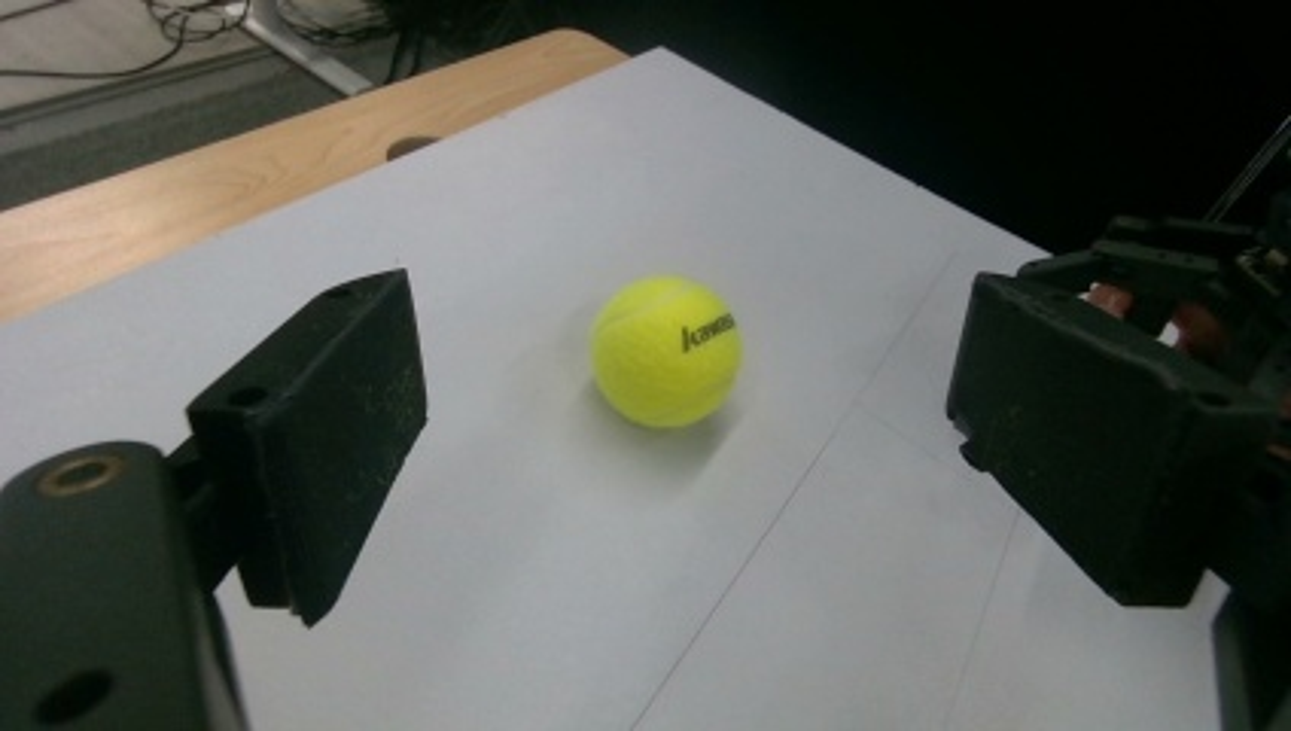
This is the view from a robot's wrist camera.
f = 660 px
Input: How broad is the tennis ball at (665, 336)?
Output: I'd estimate 6.3 centimetres.
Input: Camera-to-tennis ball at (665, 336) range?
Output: Around 26.4 centimetres.
